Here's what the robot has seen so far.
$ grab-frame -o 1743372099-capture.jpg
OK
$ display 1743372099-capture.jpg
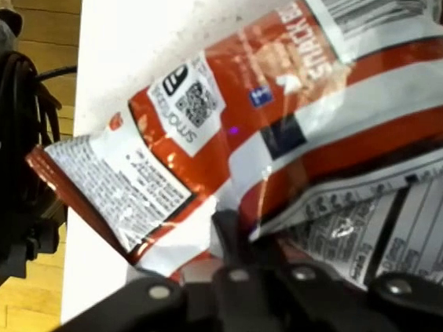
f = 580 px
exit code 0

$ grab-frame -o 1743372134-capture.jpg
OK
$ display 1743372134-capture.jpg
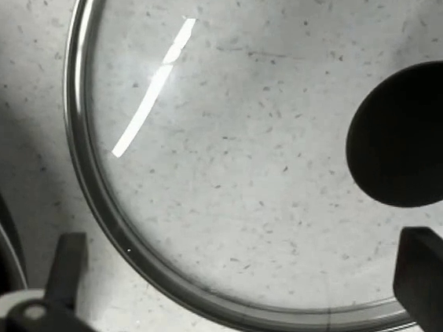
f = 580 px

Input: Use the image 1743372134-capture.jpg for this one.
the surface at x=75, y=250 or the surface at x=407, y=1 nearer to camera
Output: surface at x=75, y=250
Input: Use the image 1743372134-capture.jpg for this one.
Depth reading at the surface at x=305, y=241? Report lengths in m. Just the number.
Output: 0.322
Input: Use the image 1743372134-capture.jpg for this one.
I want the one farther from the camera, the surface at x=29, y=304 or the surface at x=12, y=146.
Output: surface at x=12, y=146
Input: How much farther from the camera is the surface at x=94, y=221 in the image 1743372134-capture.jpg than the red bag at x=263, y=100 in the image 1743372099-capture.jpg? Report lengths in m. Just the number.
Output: 0.132
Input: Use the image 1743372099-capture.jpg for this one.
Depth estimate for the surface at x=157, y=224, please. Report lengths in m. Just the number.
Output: 0.174
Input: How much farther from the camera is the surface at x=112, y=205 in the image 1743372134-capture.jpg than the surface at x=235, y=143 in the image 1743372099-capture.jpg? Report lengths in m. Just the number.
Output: 0.126
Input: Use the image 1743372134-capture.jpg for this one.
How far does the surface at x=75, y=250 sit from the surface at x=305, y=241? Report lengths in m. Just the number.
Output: 0.202
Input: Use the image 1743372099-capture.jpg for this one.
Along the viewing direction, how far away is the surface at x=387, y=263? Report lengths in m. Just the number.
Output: 0.159
